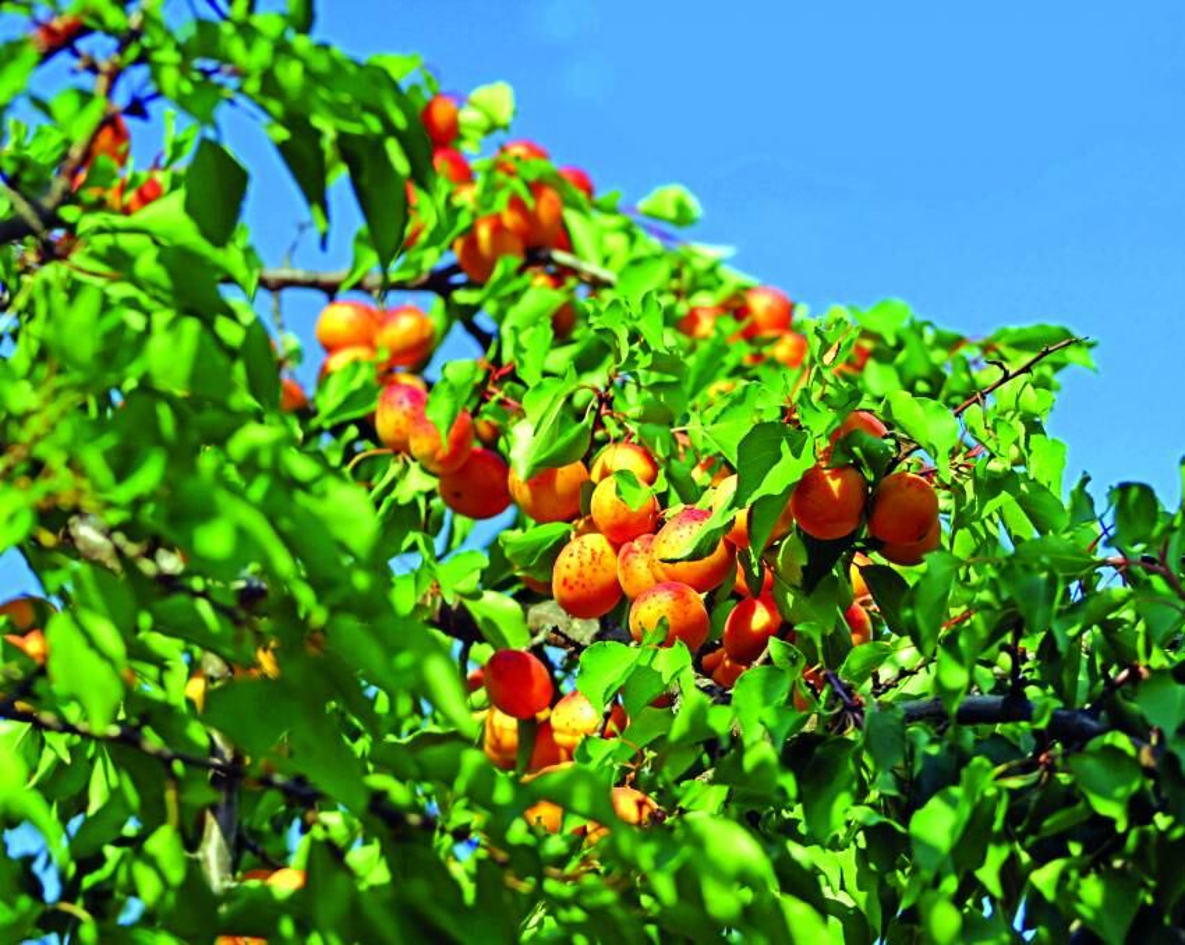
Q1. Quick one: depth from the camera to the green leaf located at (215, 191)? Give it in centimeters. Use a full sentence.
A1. The green leaf located at (215, 191) has a depth from the camera of 102.0 cm.

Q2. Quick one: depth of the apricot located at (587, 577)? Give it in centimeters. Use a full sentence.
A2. The apricot located at (587, 577) has a depth from the camera of 140.6 cm.

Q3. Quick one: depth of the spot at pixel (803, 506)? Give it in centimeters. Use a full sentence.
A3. The spot at pixel (803, 506) has a depth from the camera of 125.0 cm.

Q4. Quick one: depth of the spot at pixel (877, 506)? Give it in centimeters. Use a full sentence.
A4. The spot at pixel (877, 506) has a depth from the camera of 126.7 cm.

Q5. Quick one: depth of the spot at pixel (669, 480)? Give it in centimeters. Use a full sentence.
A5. The spot at pixel (669, 480) has a depth from the camera of 143.8 cm.

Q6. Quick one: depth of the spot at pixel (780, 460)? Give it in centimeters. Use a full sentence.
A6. The spot at pixel (780, 460) has a depth from the camera of 121.9 cm.

